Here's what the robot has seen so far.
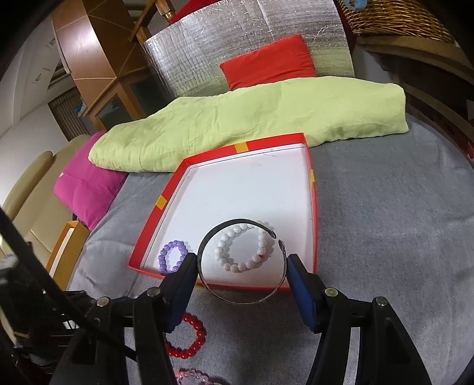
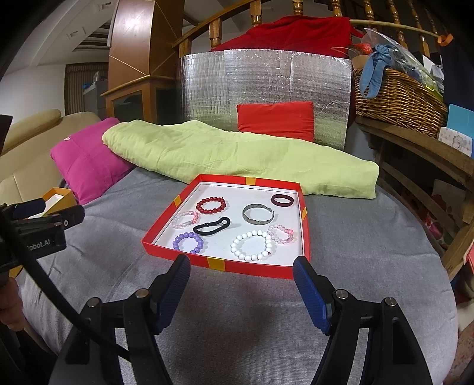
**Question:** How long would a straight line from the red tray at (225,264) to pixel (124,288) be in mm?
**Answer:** 160 mm.

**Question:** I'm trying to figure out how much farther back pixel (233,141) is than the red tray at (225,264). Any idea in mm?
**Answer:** 279 mm.

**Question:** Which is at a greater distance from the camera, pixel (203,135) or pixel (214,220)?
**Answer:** Pixel (203,135).

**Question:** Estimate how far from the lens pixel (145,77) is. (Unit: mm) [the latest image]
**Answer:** 676 mm.

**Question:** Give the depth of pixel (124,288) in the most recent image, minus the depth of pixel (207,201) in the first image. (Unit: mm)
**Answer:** -86 mm.

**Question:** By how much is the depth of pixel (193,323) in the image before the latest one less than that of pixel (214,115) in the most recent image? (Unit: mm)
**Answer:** 802 mm.

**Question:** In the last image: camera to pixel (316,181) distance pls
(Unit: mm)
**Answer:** 427 mm.

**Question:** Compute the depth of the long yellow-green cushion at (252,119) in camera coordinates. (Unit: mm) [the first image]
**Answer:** 344 mm.

